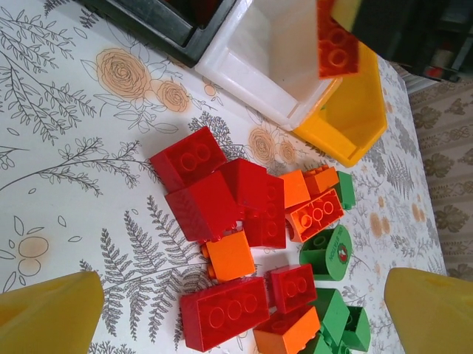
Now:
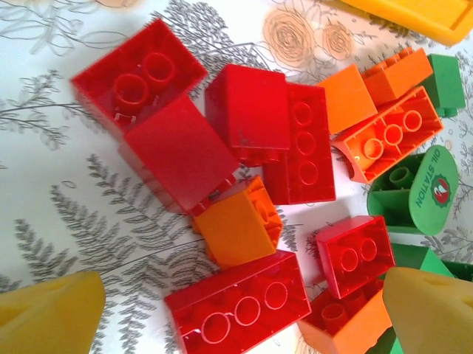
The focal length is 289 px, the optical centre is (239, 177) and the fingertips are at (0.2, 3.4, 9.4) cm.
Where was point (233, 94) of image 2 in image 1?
[241, 174]
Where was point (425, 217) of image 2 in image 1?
[334, 268]
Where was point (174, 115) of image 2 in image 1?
[213, 180]
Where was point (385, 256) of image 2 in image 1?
[311, 291]
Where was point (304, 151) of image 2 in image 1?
[270, 215]
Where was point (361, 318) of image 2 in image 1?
[297, 327]
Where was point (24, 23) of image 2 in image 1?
[127, 111]
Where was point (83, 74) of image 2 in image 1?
[169, 150]
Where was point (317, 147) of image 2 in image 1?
[277, 214]
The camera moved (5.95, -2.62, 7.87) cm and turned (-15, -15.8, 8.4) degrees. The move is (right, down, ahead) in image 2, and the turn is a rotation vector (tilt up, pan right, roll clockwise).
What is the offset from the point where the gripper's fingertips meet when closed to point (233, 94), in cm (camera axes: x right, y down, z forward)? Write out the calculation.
Match in image 1: (241, 174)
Lens distortion: small
Without the rotation = (241, 174) rotated by (15, 15.8, -8.4) degrees = (318, 88)
Shift in x = 318 - 233 = 85 px
Pixels from centre = 318 - 239 = 79 px
Depth = (focal length · move right - pixels from centre · move ahead) / shift = (289 · 5.95 - 79 · 7.87) / 85 = (1719.55 - 621.73) / 85 = 1097.82 / 85 = 12.9 cm
Right of the camera = (x - centre x) · depth / focal length = (233 - 239) · 12.9 / 289 = -0.3 cm
Down from the camera = (y - centre y) · depth / focal length = (94 - 177) · 12.9 / 289 = -3.7 cm
From the fingertips = (right, down, depth) - fingertips = (-0.3, -3.7, 12.9) - (0.2, 3.4, 9.4) = (-0.5, -7.1, 3.5) cm
If I closed now, would that point be between the fingertips? no
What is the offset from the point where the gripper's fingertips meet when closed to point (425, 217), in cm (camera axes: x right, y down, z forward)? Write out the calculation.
Match in image 1: (334, 268)
Lens distortion: small
Without the rotation = (334, 268) rotated by (15, 15.8, -8.4) degrees = (436, 174)
Shift in y = 174 - 217 = -43 px
Pixels from centre = 174 - 177 = -3 px
Depth = (focal length · move down - pixels from centre · move ahead) / shift = (289 · (-2.62) - (-3) · 7.87) / (-43) = (-757.18 - (-23.61)) / (-43) = -733.57 / (-43) = 17.1 cm
Right of the camera ≈ 11.2 cm
Down from the camera ≈ 2.4 cm
From the fingertips = (right, down, depth) - fingertips = (11.2, 2.4, 17.1) - (0.2, 3.4, 9.4) = (11.0, -1.0, 7.7) cm
If I closed now, would that point be between the fingertips? no
